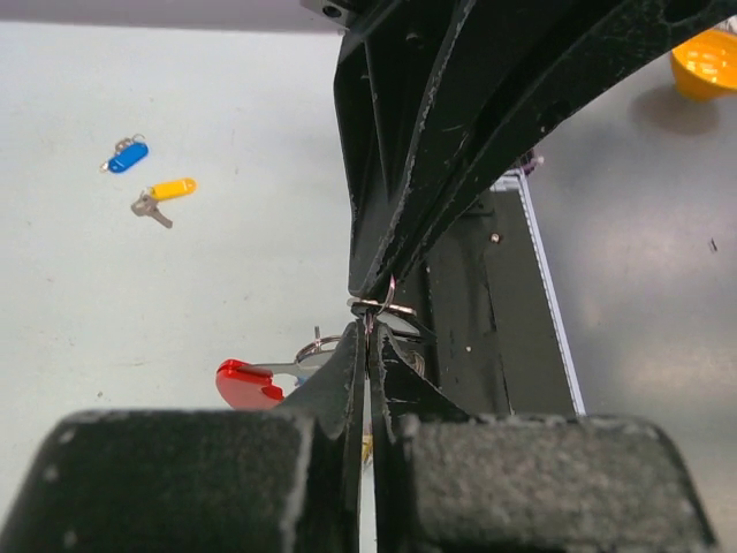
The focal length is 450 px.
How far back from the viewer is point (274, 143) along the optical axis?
536 mm

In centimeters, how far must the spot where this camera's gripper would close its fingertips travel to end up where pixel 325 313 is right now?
28.5

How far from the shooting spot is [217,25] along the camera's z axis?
0.689 meters

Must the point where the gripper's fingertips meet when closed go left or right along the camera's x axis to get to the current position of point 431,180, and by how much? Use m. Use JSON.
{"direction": "right", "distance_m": 0.018}

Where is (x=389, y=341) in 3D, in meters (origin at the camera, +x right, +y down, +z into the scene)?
(0.005, 0.017, 0.127)

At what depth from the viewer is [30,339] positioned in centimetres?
40.2

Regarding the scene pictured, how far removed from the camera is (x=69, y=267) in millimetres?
438

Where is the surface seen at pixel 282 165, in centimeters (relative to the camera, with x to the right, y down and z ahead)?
(-10.4, -13.2, 52.0)

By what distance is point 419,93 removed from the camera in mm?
125

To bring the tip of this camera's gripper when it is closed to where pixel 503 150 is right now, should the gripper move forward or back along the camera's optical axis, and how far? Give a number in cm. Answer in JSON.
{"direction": "back", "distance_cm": 2.8}

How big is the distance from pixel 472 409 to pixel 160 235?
352 mm

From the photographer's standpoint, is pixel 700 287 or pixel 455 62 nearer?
pixel 455 62

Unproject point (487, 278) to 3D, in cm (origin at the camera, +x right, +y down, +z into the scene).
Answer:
(11.6, -0.2, 45.5)

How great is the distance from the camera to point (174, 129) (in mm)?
538

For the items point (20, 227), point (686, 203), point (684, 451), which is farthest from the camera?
point (686, 203)

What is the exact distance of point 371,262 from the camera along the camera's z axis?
0.469 ft

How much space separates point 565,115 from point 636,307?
0.406m

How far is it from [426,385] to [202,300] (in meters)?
0.376

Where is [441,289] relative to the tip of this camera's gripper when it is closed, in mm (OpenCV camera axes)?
(70, -8, 297)

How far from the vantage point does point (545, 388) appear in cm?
40.0

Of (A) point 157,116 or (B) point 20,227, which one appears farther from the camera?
(A) point 157,116

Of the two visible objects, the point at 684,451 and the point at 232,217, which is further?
the point at 232,217

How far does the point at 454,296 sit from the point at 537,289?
8.6 centimetres

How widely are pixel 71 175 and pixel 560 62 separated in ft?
1.798

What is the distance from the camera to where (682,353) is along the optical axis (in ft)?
1.406

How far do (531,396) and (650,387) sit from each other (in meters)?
0.116

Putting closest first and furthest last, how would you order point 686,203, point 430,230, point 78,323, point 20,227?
1. point 430,230
2. point 78,323
3. point 20,227
4. point 686,203
